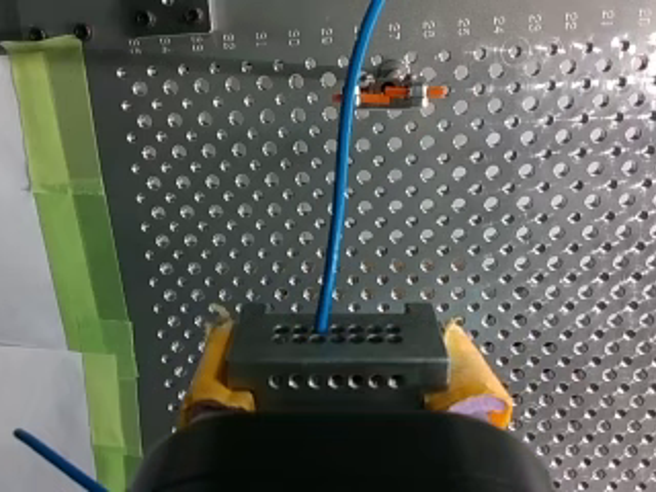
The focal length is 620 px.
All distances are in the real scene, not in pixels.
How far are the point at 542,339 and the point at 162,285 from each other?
26.3 cm

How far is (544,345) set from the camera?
16.39 inches

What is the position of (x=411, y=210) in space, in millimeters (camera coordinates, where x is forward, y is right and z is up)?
(398, 53, 23)

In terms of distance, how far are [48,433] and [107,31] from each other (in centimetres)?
31.1

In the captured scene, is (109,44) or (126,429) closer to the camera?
(109,44)

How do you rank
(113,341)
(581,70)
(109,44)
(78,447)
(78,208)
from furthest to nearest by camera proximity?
(78,447) > (113,341) > (78,208) > (109,44) > (581,70)

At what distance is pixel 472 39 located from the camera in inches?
14.36

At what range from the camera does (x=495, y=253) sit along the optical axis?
40.1 cm

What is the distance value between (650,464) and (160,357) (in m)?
0.358

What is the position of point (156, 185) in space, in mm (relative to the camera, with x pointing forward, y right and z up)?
(412, -114, 40)

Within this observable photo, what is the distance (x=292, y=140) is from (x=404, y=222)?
0.294ft

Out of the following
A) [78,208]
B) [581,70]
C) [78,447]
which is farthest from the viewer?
[78,447]

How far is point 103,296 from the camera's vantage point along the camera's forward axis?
1.445 ft

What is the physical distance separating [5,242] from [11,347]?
8.3 centimetres

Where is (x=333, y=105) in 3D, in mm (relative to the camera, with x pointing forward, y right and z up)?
(384, 3, 87)

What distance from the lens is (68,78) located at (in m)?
0.397

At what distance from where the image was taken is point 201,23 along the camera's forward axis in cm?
37.3

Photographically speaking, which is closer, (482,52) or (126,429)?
(482,52)

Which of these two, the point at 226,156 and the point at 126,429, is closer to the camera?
the point at 226,156

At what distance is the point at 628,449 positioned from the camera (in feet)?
1.431

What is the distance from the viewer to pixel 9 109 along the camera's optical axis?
0.408 metres

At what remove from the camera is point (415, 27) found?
0.366m

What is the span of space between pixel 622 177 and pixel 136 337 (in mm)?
343
